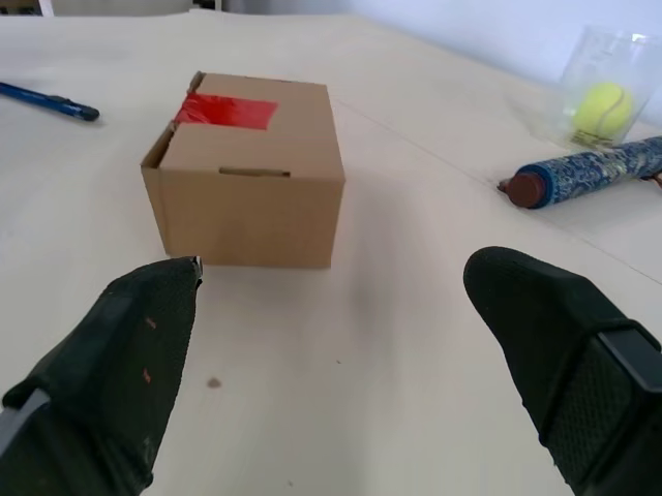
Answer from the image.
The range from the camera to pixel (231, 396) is 17 centimeters.
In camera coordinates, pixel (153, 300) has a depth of 7 centimeters.
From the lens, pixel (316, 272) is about 24 centimeters away.
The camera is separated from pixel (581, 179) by 32 centimeters.
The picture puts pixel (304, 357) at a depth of 19 centimeters.
